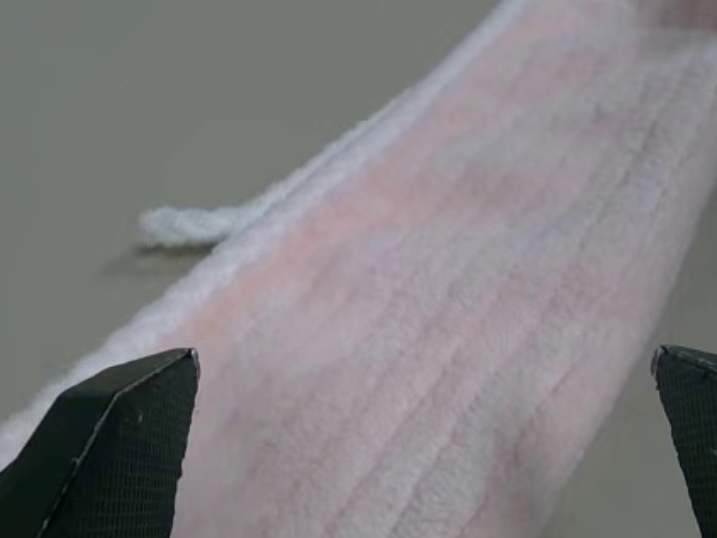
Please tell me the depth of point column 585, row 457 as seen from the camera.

14.5 cm

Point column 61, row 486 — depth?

6.2 cm

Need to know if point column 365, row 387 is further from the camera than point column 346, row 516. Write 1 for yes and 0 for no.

1

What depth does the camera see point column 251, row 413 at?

15.3 cm

